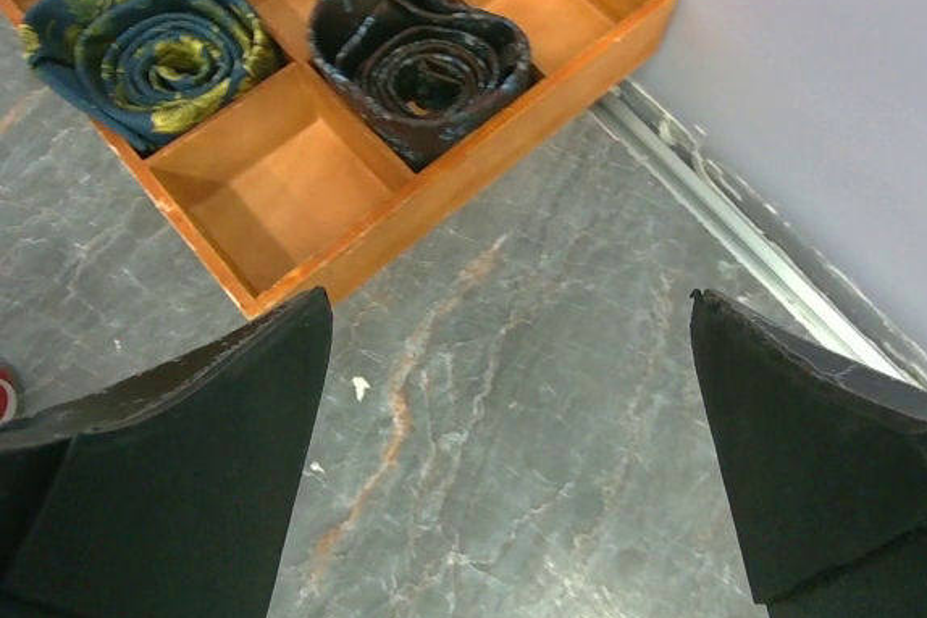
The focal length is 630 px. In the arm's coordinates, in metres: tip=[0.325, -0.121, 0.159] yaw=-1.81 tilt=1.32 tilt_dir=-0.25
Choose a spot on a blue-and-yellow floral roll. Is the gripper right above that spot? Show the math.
Blue-and-yellow floral roll: at (144, 44)
Spot straight below the gripper: (498, 414)
Error right in the picture: about -0.173 m
Error up in the picture: about 0.164 m
Picture right, in the arm's axes = (cos(yaw), sin(yaw)) = (cos(-1.81), sin(-1.81)) = (-0.237, -0.972)
Picture up, in the arm's axes = (-sin(yaw), cos(yaw)) = (0.972, -0.237)
Move = error right * picture right + error up * picture up = -0.173 * (-0.237, -0.972) + 0.164 * (0.972, -0.237) = (0.200, 0.129) m
Target = tip + move = (0.325, -0.121) + (0.200, 0.129) = (0.525, 0.008) m
Distance to move = sqrt(0.200^2 + 0.129^2) = 0.238 m
Lined up (within 0.02 m)? 0.238 >= 0.02, so no
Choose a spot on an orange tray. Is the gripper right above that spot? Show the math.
Orange tray: at (469, 173)
Spot straight below the gripper: (498, 414)
Error right in the picture: about -0.015 m
Error up in the picture: about 0.104 m
Picture right, in the arm's axes = (cos(yaw), sin(yaw)) = (cos(-1.81), sin(-1.81)) = (-0.237, -0.972)
Picture up, in the arm's axes = (-sin(yaw), cos(yaw)) = (0.972, -0.237)
Move = error right * picture right + error up * picture up = -0.015 * (-0.237, -0.972) + 0.104 * (0.972, -0.237) = (0.105, -0.010) m
Target = tip + move = (0.325, -0.121) + (0.105, -0.010) = (0.430, -0.131) m
Distance to move = sqrt(0.105^2 + (-0.010)^2) = 0.105 m
Lined up (within 0.02 m)? 0.105 >= 0.02, so no
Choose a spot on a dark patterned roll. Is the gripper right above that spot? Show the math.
Dark patterned roll: at (420, 44)
Spot straight below the gripper: (498, 414)
Error right in the picture: about -0.040 m
Error up in the picture: about 0.169 m
Picture right, in the arm's axes = (cos(yaw), sin(yaw)) = (cos(-1.81), sin(-1.81)) = (-0.237, -0.972)
Picture up, in the arm's axes = (-sin(yaw), cos(yaw)) = (0.972, -0.237)
Move = error right * picture right + error up * picture up = -0.040 * (-0.237, -0.972) + 0.169 * (0.972, -0.237) = (0.174, -0.001) m
Target = tip + move = (0.325, -0.121) + (0.174, -0.001) = (0.499, -0.122) m
Distance to move = sqrt(0.174^2 + (-0.001)^2) = 0.174 m
Lined up (within 0.02 m)? 0.174 >= 0.02, so no
